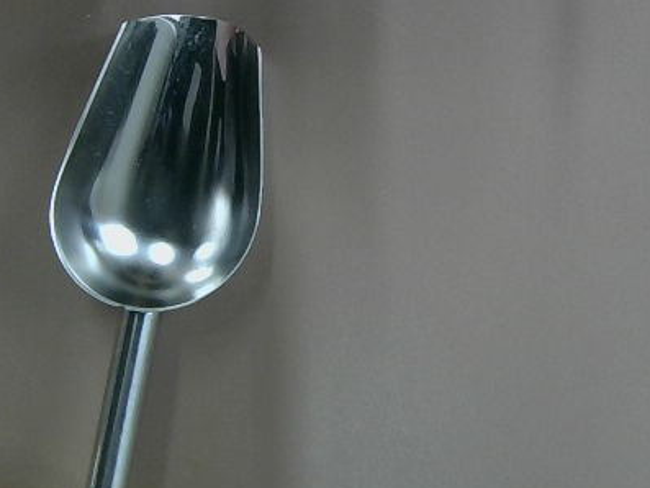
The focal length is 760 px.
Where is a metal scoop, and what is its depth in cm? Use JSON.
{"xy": [159, 185], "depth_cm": 36.2}
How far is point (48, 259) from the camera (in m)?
0.40
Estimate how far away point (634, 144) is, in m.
0.40
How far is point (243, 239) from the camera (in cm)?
37.2
